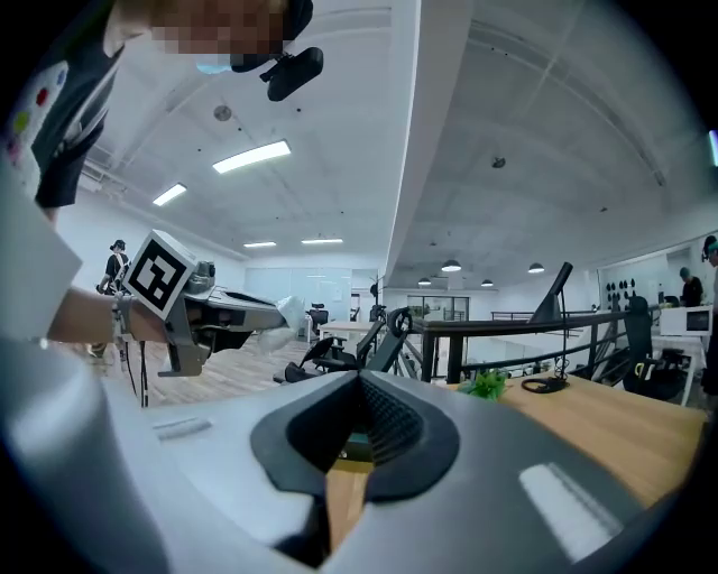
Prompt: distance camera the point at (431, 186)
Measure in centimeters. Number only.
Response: 323.6

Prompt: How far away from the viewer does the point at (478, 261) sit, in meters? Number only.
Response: 5.456

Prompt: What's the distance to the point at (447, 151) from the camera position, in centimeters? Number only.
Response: 228.7

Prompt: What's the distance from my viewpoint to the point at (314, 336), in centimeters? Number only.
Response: 479.3

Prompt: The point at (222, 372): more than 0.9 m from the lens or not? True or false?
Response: true

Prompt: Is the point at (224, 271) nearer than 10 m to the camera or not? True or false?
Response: true

